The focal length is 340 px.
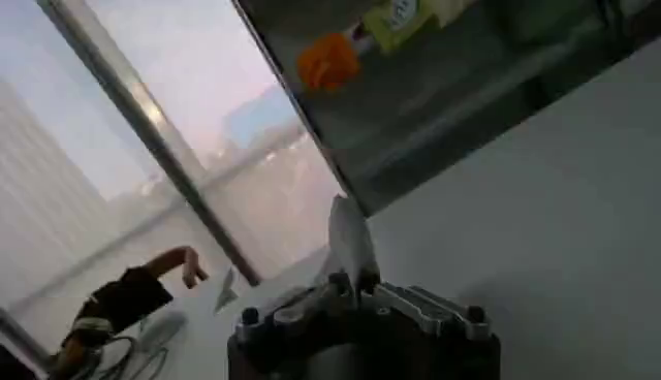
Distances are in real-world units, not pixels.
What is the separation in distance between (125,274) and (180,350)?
4.015ft

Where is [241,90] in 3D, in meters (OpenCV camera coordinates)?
(-0.426, -0.490, 1.605)

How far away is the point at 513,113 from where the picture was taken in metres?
1.52

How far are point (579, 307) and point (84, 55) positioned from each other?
1.92m

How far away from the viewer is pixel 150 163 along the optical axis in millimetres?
1680

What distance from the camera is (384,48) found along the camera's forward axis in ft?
3.46

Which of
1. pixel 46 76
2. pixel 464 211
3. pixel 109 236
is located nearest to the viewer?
pixel 464 211

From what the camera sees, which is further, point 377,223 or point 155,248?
point 155,248

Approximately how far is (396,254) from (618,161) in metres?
0.28

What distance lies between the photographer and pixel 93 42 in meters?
1.50

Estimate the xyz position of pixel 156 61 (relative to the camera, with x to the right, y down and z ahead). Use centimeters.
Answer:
(-79.9, -60.6, 154.4)

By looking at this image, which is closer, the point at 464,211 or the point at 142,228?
the point at 464,211

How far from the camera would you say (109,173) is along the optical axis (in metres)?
1.68

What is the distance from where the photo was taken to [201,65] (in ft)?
5.13

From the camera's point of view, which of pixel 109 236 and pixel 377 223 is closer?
pixel 377 223

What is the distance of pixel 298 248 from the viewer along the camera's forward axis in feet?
6.05

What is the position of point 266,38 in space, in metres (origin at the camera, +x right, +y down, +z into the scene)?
(-0.264, -0.635, 1.386)

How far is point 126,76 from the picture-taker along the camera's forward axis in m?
1.55

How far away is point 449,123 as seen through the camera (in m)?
1.13

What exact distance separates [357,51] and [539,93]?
0.92 meters

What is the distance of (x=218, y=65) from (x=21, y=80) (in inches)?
34.53

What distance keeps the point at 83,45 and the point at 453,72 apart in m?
1.64

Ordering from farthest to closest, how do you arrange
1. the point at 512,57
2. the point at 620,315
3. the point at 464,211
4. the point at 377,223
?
the point at 512,57 > the point at 377,223 > the point at 464,211 > the point at 620,315
